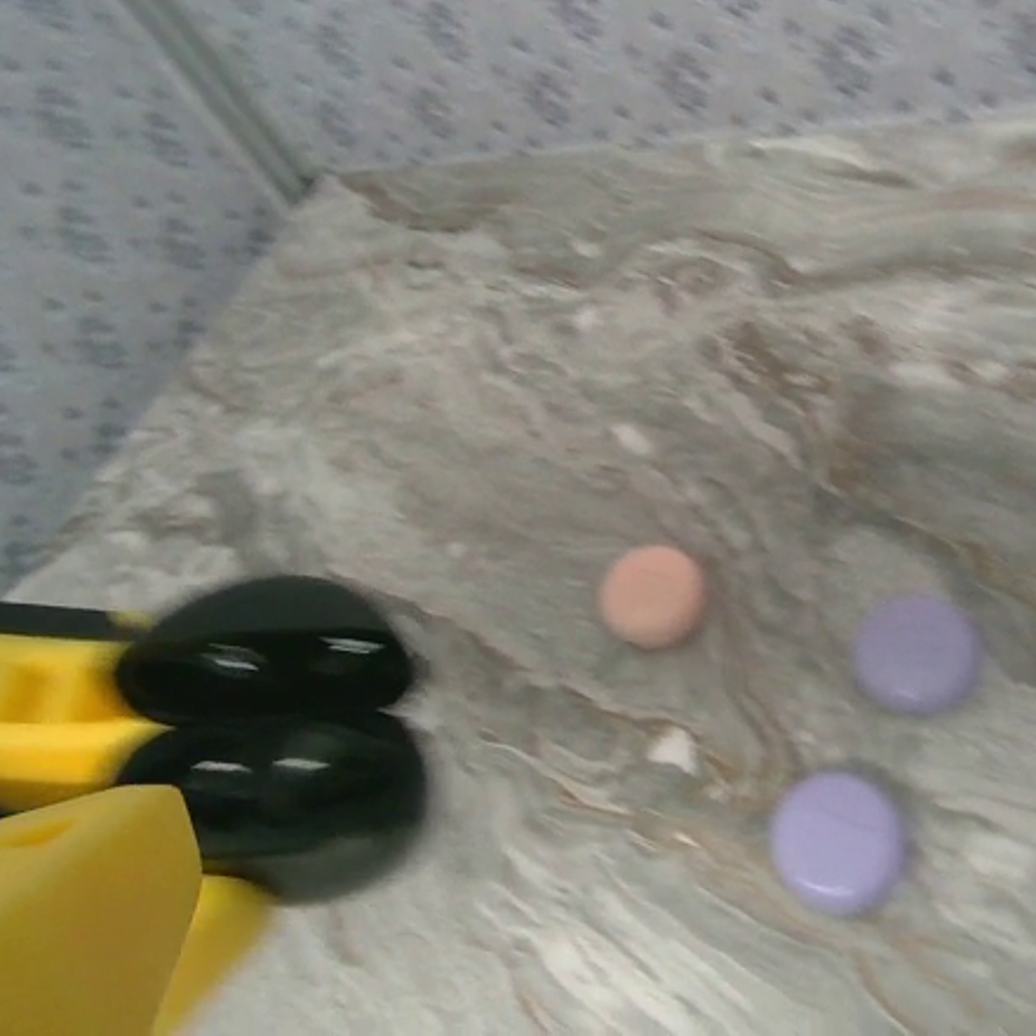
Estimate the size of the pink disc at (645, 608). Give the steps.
True size ≈ 4.9 cm
Edges: (629, 642), (676, 548)
Size in pixels = √((676 - 629)² + (642 - 548)²) = 105 px
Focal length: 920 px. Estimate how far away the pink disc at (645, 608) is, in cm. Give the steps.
Distance = focal length · true size / size in pixels = 920 · 4.9 / 105 = 42.9 cm
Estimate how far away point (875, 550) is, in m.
0.41
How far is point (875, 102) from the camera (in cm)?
59.4
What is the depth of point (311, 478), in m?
0.59
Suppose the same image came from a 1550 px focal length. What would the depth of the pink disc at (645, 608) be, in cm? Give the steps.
Distance = focal length · true size / size in pixels = 1550 · 4.9 / 105 = 72.3 cm
